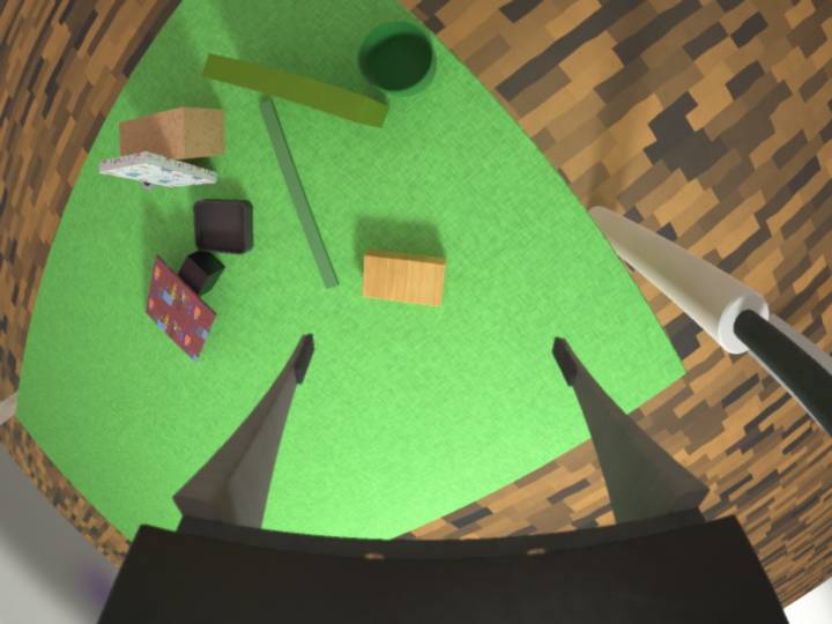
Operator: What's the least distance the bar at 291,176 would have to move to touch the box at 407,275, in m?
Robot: 0.037 m
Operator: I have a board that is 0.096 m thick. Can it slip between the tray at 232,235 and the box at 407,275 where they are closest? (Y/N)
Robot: Y
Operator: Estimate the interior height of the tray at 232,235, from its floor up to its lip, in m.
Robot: 0.016 m
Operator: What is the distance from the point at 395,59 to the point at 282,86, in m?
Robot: 0.139 m
